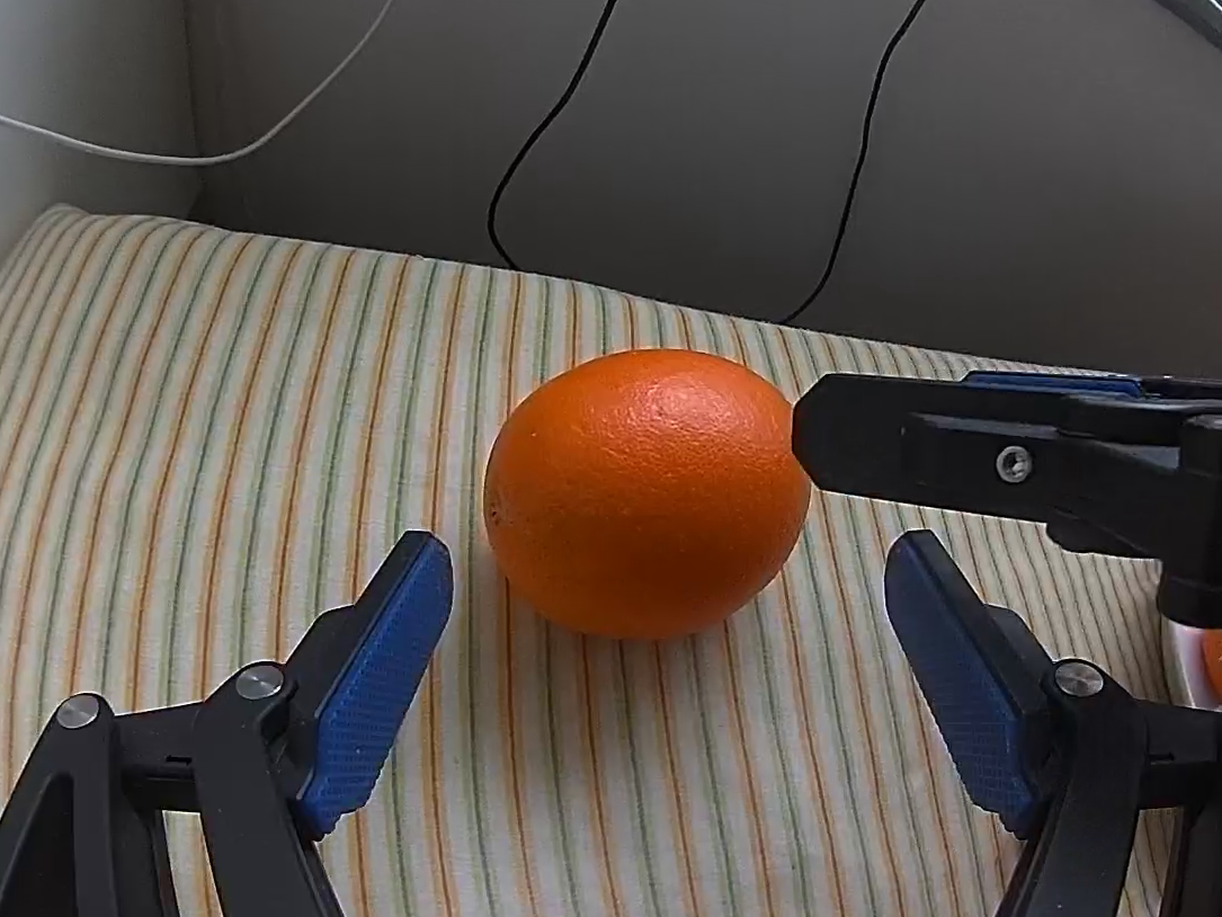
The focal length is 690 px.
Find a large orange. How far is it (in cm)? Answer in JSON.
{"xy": [648, 484], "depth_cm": 12.4}
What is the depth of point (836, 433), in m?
0.102
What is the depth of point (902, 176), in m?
0.408
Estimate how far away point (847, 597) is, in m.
0.184
